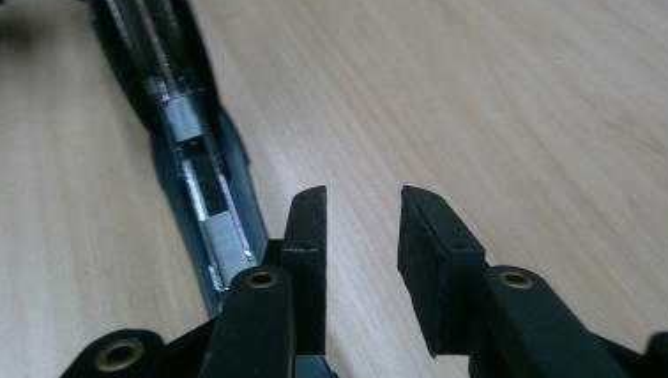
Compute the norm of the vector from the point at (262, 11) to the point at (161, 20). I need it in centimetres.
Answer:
About 13.8 cm apart.
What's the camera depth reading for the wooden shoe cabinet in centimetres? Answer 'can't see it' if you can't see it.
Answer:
can't see it
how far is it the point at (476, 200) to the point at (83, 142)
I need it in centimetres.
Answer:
24.8 cm
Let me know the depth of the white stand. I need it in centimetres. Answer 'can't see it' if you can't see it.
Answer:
can't see it
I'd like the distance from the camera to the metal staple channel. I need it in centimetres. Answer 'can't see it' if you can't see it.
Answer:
Looks like 19.1 cm.
